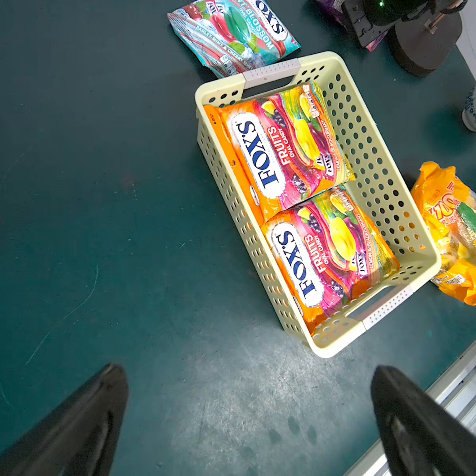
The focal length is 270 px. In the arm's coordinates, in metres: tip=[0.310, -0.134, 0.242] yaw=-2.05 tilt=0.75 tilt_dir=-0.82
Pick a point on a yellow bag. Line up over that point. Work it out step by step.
Yellow bag: pixel (472, 240)
Where the gripper would land: (192, 323)
Offset right in the picture ≈ 0.394 m
Offset up in the picture ≈ 0.100 m
Picture right, in the arm's axes = (cos(yaw), sin(yaw)) = (cos(-2.05), sin(-2.05)) = (-0.461, -0.887)
Picture up, in the arm's axes = (-sin(yaw), cos(yaw)) = (0.887, -0.461)
Move = offset right * picture right + offset up * picture up = 0.394 * (-0.461, -0.887) + 0.100 * (0.887, -0.461) = (-0.093, -0.396) m
Target = tip + move = (0.310, -0.134) + (-0.093, -0.396) = (0.217, -0.530) m
Distance to move = sqrt((-0.093)^2 + (-0.396)^2) = 0.407 m
Lined up already (within 0.02 m)? 0.407 >= 0.02, so no
